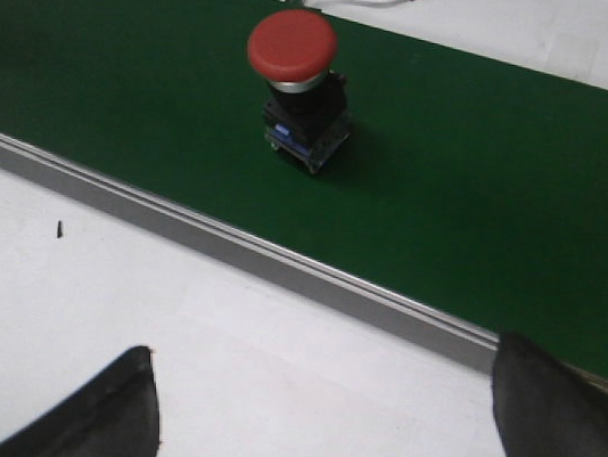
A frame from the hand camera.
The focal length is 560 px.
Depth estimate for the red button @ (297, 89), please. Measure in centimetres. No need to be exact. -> Around 24 cm
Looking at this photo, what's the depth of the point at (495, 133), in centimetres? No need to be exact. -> Around 29 cm
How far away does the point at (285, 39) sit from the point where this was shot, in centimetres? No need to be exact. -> Around 23 cm
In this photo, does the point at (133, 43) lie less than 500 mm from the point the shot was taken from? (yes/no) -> Yes
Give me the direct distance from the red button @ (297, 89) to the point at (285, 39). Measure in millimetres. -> Around 20 mm
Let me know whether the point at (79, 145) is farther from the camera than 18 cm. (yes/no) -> Yes
